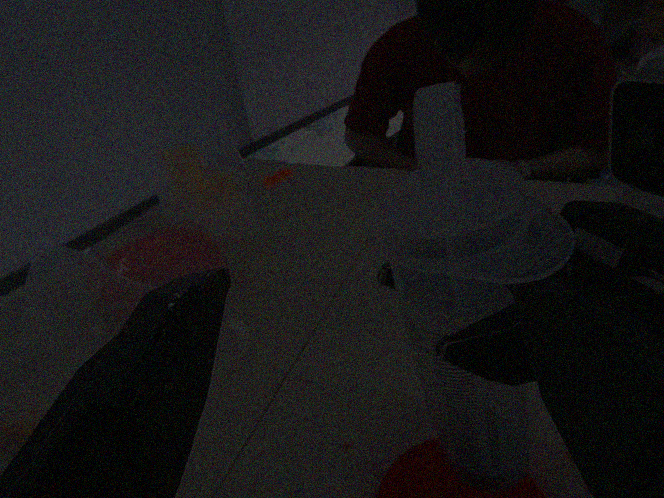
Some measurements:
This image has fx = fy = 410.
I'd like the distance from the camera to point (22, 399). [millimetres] About 317 millimeters
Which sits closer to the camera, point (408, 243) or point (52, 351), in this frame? Point (408, 243)
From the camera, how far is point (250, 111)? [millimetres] About 1032 millimeters
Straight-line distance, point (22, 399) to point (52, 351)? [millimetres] About 50 millimeters
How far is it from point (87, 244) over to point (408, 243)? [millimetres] About 724 millimeters
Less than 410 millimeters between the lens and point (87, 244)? No
